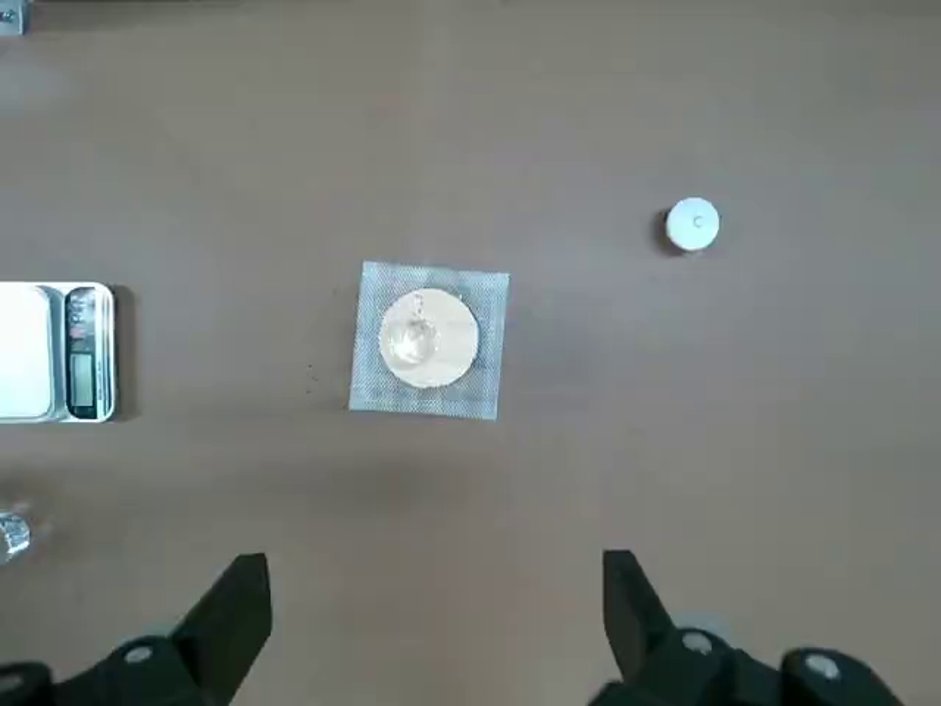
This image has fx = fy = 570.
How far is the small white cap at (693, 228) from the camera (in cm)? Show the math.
Actual span: about 5.2 cm
Endpoints: (693, 197), (693, 250)
Span in the image = 250 - 197 = 53 px
Depth = focal length * actual span / span in the image = 570 * 5.2 / 53 = 55.9 cm
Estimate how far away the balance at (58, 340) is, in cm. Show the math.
Actual span: about 14.5 cm
Endpoints: (58, 283), (58, 421)
Span in the image = 421 - 283 = 138 px
Depth = focal length * actual span / span in the image = 570 * 14.5 / 138 = 59.9 cm
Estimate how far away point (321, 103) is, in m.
0.597
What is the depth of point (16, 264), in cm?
61.4
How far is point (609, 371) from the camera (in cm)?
59.9
